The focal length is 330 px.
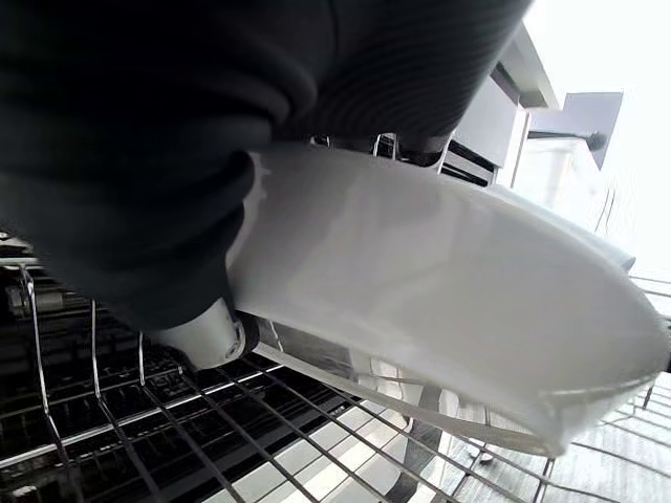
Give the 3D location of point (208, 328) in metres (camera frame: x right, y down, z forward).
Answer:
(-0.029, 0.016, 0.088)

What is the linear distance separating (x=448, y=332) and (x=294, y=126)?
6.4 centimetres

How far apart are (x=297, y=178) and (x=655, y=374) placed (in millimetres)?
122

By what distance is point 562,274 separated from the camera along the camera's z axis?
86mm

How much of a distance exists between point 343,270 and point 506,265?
0.137ft

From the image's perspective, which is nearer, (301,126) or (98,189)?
(98,189)

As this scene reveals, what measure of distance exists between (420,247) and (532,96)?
1.814 feet

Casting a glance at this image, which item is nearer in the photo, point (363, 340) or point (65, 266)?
point (65, 266)

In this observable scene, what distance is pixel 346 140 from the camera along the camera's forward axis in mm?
112

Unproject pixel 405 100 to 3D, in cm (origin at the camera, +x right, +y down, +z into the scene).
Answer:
(1.9, -3.8, 7.4)

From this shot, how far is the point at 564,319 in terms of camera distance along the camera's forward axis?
0.283 ft

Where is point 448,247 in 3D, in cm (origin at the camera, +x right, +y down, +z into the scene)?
(3.3, -0.5, 8.4)

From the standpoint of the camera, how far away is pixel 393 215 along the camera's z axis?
87 mm

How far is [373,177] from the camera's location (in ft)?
0.296

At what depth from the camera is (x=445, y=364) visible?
0.279 feet

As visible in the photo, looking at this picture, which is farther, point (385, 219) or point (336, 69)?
point (385, 219)

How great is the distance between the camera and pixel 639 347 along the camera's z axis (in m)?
0.093

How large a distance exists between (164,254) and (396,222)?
0.056m

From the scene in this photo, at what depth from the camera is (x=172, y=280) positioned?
0.218 feet

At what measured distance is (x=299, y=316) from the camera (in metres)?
0.091

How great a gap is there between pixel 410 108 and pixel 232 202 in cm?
4.7
